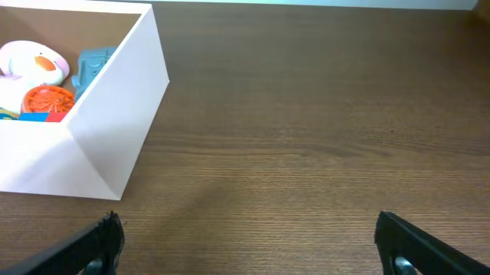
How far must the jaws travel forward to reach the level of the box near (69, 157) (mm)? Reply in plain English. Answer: It's 80 mm.
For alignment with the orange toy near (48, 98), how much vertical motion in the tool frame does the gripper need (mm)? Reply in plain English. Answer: Just 4 mm up.
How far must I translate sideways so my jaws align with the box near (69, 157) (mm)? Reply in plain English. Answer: My estimate is 123 mm to the left.
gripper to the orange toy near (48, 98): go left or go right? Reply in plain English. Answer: For the orange toy near (48, 98), it's left.
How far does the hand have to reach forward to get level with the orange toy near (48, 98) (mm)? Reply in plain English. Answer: That'd be 166 mm.
